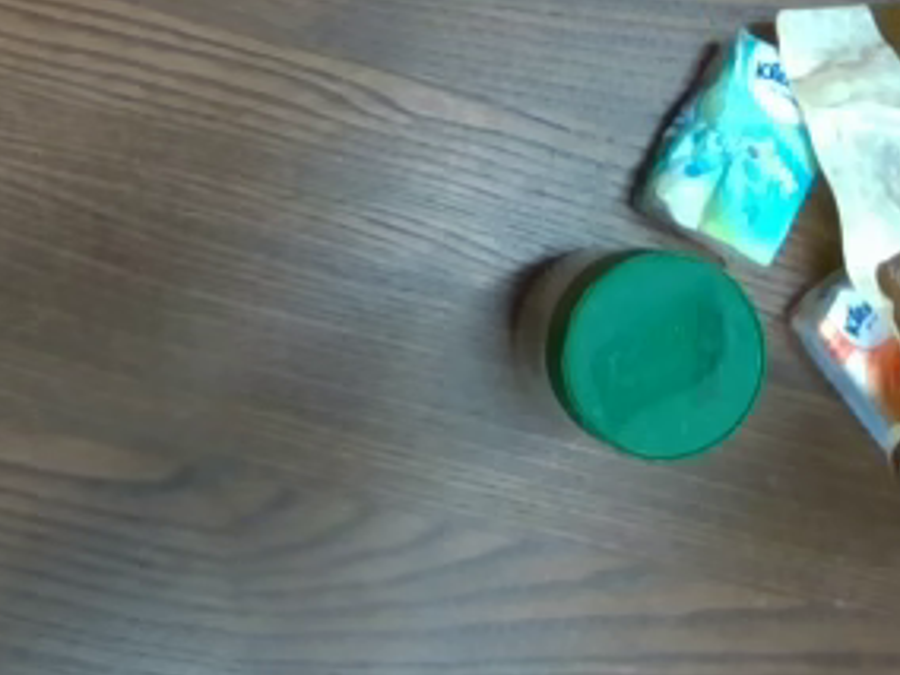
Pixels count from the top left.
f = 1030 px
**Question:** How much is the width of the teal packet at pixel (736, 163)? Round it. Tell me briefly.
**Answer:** Roughly 0.05 m.

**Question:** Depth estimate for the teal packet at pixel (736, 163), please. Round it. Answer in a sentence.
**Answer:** Its depth is about 0.37 m.

